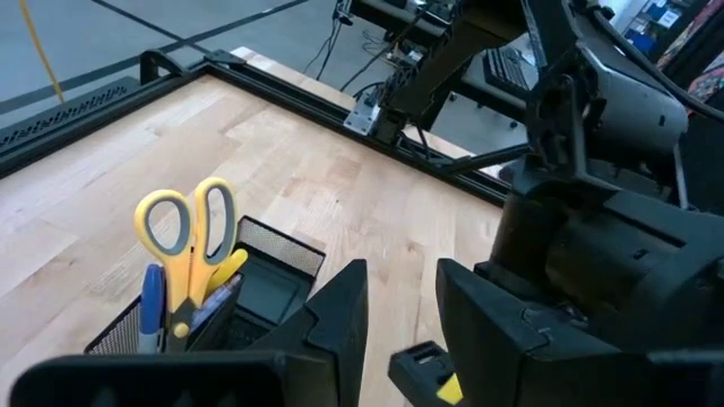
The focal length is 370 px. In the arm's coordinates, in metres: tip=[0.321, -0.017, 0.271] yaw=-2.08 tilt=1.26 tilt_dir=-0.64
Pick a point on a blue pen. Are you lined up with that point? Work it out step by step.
Blue pen: pixel (152, 292)
Where the gripper would land if lowered straight down: below the picture
Error right in the picture ≈ -0.098 m
Error up in the picture ≈ 0.076 m
Picture right, in the arm's axes = (cos(yaw), sin(yaw)) = (cos(-2.08), sin(-2.08)) = (-0.487, -0.873)
Picture up, in the arm's axes = (-sin(yaw), cos(yaw)) = (0.873, -0.487)
Move = error right * picture right + error up * picture up = -0.098 * (-0.487, -0.873) + 0.076 * (0.873, -0.487) = (0.114, 0.049) m
New position = tip + move = (0.321, -0.017) + (0.114, 0.049) = (0.435, 0.032) m
Length of the move = sqrt(0.114^2 + 0.049^2) = 0.124 m
Lined up (within 0.02 m)? 0.124 >= 0.02, so no
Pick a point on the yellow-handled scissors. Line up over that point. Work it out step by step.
Yellow-handled scissors: pixel (189, 266)
Where the gripper would land if lowered straight down: below the picture
Error right in the picture ≈ -0.087 m
Error up in the picture ≈ 0.111 m
Picture right, in the arm's axes = (cos(yaw), sin(yaw)) = (cos(-2.08), sin(-2.08)) = (-0.487, -0.873)
Picture up, in the arm's axes = (-sin(yaw), cos(yaw)) = (0.873, -0.487)
Move = error right * picture right + error up * picture up = -0.087 * (-0.487, -0.873) + 0.111 * (0.873, -0.487) = (0.139, 0.022) m
New position = tip + move = (0.321, -0.017) + (0.139, 0.022) = (0.460, 0.005) m
Length of the move = sqrt(0.139^2 + 0.022^2) = 0.141 m
Lined up to begin with (within 0.02 m)? 0.141 >= 0.02, so no
